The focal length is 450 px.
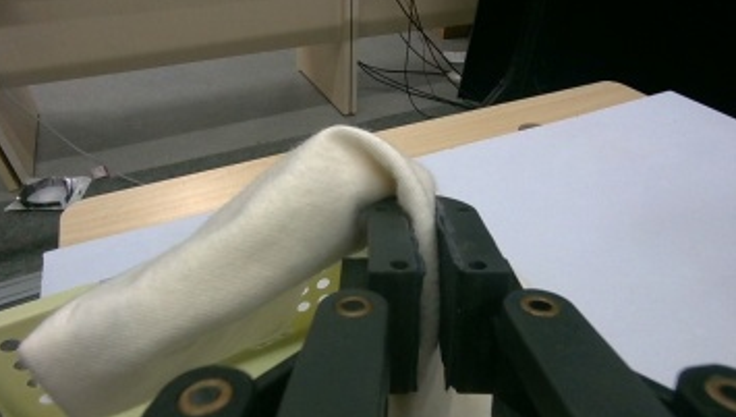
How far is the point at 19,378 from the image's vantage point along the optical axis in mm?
235

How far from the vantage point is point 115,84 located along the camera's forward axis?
2.08 metres

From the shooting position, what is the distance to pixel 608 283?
359 millimetres

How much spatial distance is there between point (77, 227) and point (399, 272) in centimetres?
44.0

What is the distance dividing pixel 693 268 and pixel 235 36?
4.960 feet

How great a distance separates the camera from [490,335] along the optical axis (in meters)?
0.08

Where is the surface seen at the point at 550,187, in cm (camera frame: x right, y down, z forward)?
(18.8, -2.1, 45.7)

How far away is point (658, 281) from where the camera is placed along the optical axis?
0.36 meters

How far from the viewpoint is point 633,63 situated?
1.24 m

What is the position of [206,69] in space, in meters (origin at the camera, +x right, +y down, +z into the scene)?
(-0.806, -0.695, 2.247)

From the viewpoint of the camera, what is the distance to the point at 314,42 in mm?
1679

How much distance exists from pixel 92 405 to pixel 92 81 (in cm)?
241.3

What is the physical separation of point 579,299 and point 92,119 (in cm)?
201.6

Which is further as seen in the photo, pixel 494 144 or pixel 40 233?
pixel 40 233

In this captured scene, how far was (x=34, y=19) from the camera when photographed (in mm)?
1249

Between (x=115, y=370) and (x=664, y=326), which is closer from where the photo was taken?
(x=115, y=370)

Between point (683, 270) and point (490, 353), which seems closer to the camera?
point (490, 353)
